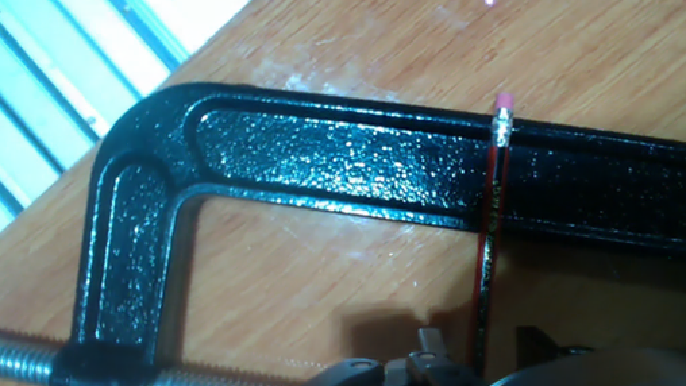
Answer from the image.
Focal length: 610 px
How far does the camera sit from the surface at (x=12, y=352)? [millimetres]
248 mm

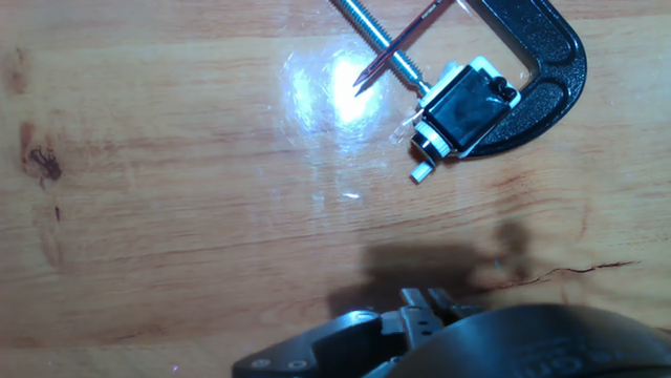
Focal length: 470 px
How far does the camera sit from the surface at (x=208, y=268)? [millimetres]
440 mm

